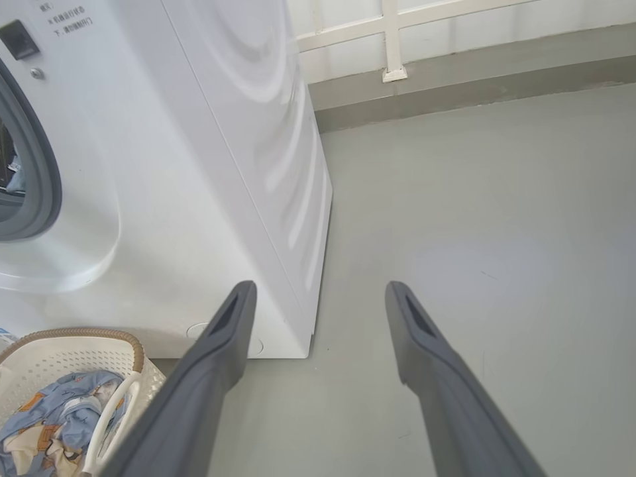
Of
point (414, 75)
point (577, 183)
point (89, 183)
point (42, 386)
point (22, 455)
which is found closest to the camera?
point (89, 183)

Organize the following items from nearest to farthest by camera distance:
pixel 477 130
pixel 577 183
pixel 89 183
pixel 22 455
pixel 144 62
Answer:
pixel 144 62 → pixel 89 183 → pixel 22 455 → pixel 577 183 → pixel 477 130

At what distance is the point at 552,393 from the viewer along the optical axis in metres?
0.368

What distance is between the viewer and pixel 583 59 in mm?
765

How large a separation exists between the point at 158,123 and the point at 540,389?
0.470 m

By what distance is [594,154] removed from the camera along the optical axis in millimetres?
627

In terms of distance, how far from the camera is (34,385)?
47.9 cm

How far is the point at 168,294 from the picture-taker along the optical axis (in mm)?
373

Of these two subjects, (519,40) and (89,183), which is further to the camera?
(519,40)

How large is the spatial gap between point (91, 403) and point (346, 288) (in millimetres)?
415

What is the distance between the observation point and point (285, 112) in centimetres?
43.7

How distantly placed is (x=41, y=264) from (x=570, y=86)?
112.4 cm

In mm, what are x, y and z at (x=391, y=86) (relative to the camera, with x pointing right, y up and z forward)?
(205, 423, 903)

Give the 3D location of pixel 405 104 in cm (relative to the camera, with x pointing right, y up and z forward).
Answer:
(23.5, 35.9, 87.2)

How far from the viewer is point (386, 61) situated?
90.3cm

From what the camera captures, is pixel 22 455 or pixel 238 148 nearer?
pixel 238 148

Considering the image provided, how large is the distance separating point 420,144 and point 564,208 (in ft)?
1.145

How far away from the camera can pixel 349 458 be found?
14.65 inches

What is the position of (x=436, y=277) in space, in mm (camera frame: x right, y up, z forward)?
(188, -61, 522)

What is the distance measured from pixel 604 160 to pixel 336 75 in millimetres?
730

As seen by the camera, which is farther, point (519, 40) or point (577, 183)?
point (519, 40)

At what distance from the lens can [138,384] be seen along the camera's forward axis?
36.9 centimetres

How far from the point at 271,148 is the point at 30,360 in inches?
19.33
